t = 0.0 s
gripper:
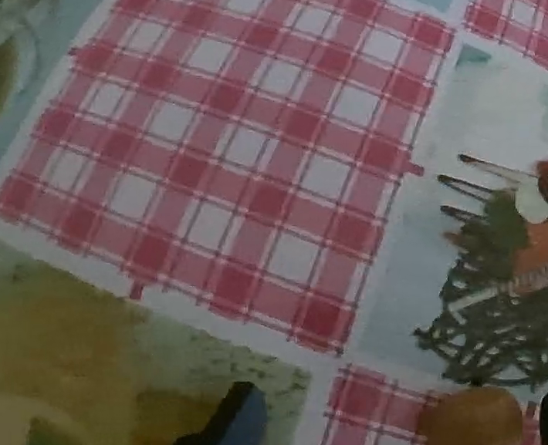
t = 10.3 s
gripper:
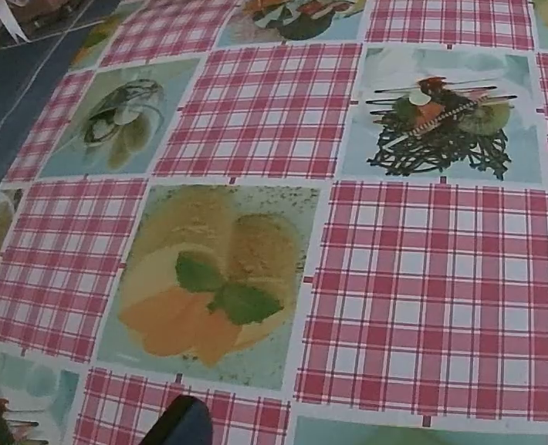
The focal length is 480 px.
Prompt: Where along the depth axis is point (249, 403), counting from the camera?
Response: 207 millimetres

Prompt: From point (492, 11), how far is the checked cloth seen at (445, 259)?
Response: 211 millimetres

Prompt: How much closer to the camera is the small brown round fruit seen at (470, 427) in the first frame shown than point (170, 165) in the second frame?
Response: 202 millimetres

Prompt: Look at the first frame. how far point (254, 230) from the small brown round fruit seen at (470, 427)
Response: 78 millimetres

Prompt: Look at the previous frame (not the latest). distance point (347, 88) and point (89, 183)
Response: 85 millimetres

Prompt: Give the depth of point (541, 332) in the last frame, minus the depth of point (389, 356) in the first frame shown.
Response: 61 millimetres

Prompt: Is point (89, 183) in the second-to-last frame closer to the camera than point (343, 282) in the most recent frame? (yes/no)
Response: Yes

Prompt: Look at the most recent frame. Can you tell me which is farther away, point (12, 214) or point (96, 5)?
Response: Point (96, 5)

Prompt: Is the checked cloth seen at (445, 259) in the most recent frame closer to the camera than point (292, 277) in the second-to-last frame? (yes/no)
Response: No

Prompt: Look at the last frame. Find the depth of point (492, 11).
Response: 303 millimetres

